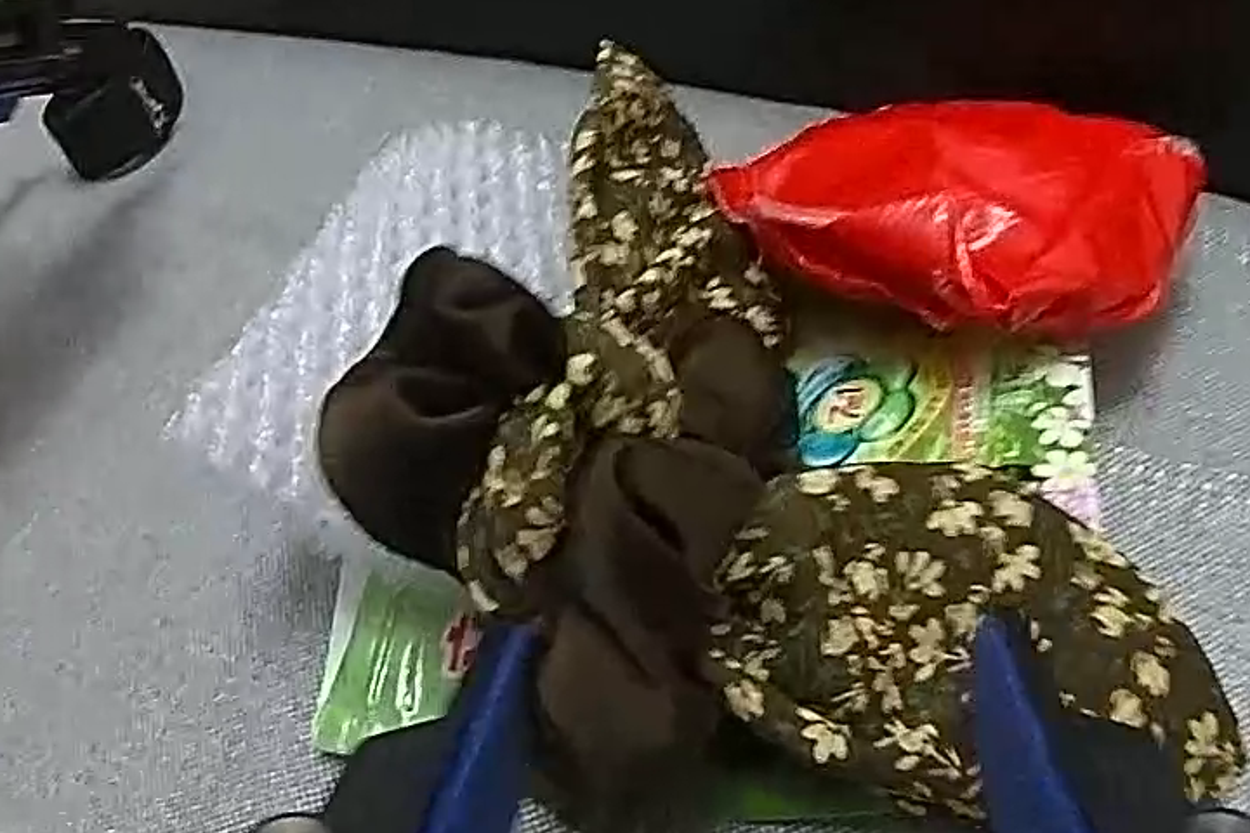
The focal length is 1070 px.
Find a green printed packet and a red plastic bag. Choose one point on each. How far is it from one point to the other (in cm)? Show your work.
Green printed packet: pixel (884, 391), depth ≈ 17.1 cm
Red plastic bag: pixel (1018, 217), depth ≈ 16.4 cm
Offset in the image plane ≈ 3.5 cm
Depth offset = 17.1 - 16.4 = 0.7 cm
Distance = sqrt(offset in the image plane^2 + depth offset^2) = sqrt(3.5^2 + 0.7^2) = 3.6 cm
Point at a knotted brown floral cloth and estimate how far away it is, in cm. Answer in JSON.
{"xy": [594, 460], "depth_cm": 12.1}
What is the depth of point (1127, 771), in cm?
8.8
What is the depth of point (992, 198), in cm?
16.7
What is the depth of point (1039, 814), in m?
0.089
